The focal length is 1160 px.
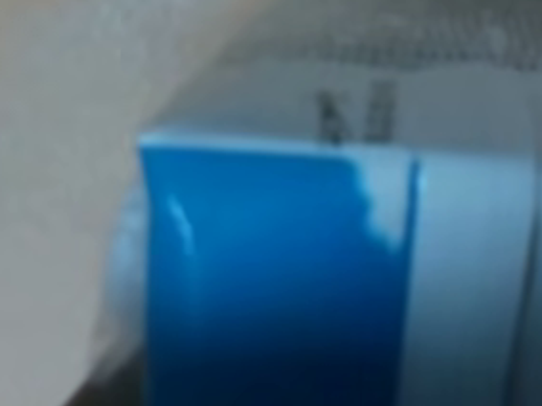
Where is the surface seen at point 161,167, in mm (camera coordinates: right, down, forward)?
(-7, -2, 79)

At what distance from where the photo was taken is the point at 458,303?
0.262 ft

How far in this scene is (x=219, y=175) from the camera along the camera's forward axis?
0.257 feet

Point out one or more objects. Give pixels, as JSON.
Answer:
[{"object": "carton", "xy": [403, 255]}]

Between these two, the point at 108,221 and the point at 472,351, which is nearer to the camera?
the point at 472,351

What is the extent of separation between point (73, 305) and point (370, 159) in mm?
136

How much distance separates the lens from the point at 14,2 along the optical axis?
19.1 centimetres

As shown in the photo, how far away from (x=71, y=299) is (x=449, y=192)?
0.449ft

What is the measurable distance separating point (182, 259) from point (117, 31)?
115 mm

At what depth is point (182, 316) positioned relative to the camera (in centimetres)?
8.2

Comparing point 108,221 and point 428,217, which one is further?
point 108,221

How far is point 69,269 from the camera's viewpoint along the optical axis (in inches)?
8.02

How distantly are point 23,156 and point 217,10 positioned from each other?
0.138 feet

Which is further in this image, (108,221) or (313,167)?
(108,221)

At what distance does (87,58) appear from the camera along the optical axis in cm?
19.2

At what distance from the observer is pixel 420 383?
0.269 feet

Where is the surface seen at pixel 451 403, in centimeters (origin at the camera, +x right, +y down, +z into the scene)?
(1.3, 1.4, 8.2)

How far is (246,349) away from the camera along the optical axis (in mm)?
82
